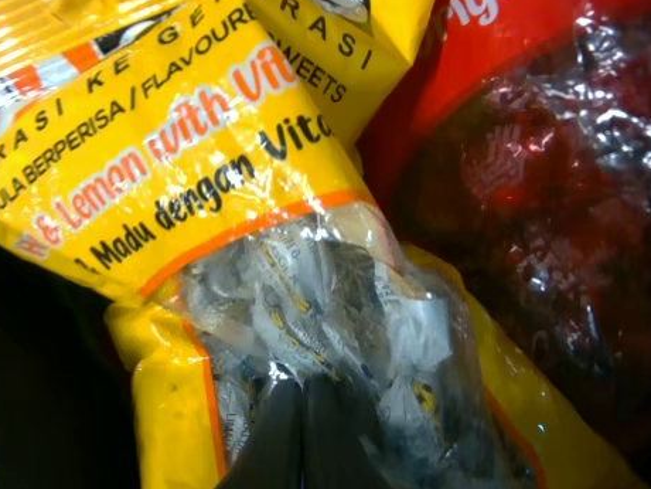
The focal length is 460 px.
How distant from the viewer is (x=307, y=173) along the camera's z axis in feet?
0.259

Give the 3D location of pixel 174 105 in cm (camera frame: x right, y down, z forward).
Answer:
(-2.6, -2.4, 7.8)

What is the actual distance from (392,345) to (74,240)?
60 mm

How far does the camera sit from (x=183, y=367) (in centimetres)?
8.8

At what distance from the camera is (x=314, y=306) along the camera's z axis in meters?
0.081

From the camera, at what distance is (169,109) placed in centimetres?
7.8

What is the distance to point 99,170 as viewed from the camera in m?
0.079

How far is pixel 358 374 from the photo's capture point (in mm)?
81

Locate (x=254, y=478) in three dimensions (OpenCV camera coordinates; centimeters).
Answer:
(-1.0, 3.1, 6.0)

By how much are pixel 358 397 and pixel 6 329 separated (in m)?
0.075

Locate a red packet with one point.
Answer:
[554, 204]

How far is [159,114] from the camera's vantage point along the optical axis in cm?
7.8

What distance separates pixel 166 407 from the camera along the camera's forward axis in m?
0.087

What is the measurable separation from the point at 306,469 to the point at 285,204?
0.042 m
